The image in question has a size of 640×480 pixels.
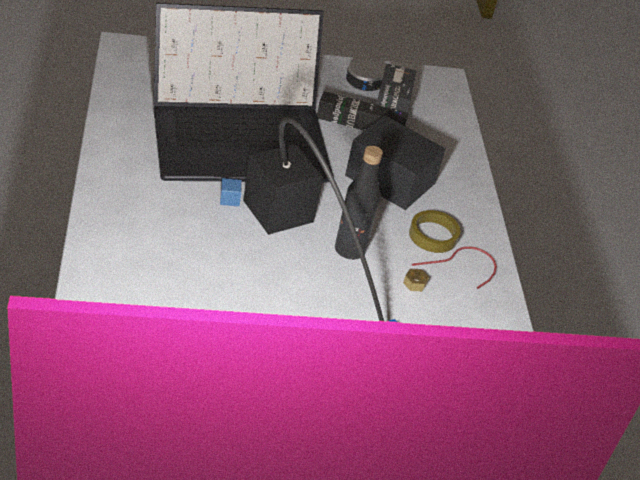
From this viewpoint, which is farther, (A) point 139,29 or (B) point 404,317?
(A) point 139,29

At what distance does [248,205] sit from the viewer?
204.7 centimetres

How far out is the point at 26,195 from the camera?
298.5 centimetres

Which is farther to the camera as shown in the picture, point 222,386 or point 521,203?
point 521,203

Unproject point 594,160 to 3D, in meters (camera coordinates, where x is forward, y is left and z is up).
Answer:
(3.526, -0.892, 0.258)

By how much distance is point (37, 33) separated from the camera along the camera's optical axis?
11.675ft

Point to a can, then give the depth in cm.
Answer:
(365,75), 238.1 cm

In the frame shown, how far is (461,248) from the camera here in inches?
80.97

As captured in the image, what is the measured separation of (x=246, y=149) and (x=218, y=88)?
163 millimetres

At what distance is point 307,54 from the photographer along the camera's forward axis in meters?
2.249

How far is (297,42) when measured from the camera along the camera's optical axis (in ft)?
7.331

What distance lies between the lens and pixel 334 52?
12.315ft

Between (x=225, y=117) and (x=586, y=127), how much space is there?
1.804m

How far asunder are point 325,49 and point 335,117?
152.9 cm

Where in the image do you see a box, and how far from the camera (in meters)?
[396,87], 2.295 meters

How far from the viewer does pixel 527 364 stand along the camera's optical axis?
144.3 cm

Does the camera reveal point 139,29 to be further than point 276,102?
Yes

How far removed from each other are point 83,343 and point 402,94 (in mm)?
1115

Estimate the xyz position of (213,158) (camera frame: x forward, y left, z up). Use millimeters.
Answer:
(2126, 209, 160)
